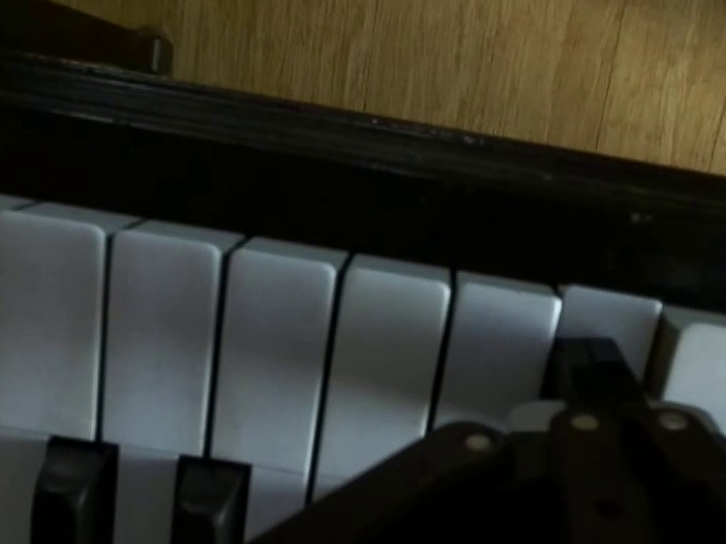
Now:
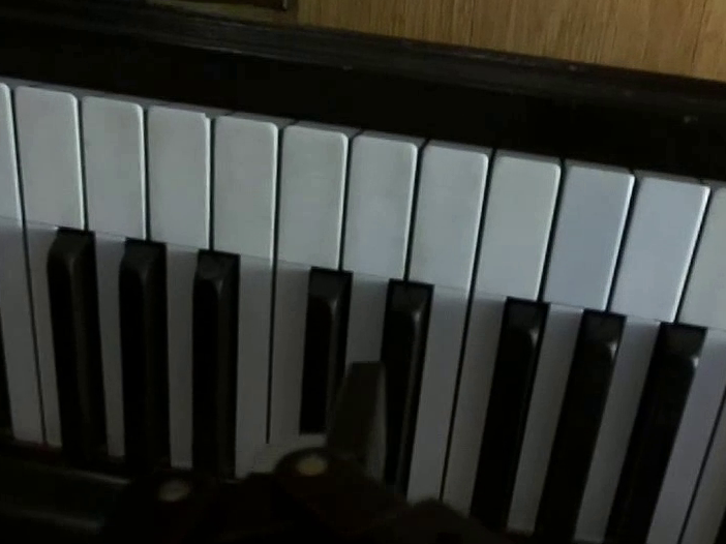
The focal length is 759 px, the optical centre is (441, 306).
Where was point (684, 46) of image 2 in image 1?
[587, 130]
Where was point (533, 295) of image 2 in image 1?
hidden
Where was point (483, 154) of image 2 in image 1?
[329, 263]
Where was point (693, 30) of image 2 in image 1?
[596, 115]
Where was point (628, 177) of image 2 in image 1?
[551, 300]
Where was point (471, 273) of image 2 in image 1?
[312, 444]
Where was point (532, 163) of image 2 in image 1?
[405, 279]
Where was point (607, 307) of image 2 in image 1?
hidden
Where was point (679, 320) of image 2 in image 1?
hidden
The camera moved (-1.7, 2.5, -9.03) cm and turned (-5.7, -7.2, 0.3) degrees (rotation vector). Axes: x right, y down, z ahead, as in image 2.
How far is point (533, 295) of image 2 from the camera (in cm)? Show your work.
Same point in image 1: hidden, so can't triangulate
Estimated depth: about 26.1 cm
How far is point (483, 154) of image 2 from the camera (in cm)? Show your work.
Same point in image 1: (329, 263)
Lens distortion: small
With the camera's turn undone = (329, 263) rotated by (5.7, 7.2, -0.3) degrees = (424, 188)
Shift in x = 424 - 483 = -59 px
Pixels from centre = 424 - 441 = -17 px
Depth = (focal length * move right - pixels from centre * move ahead) / shift = (759 * (-1.7) - (-17) * (-9.03)) / (-59) = (-1290.3 - 153.51) / (-59) = -1443.81 / (-59) = 24.5 cm
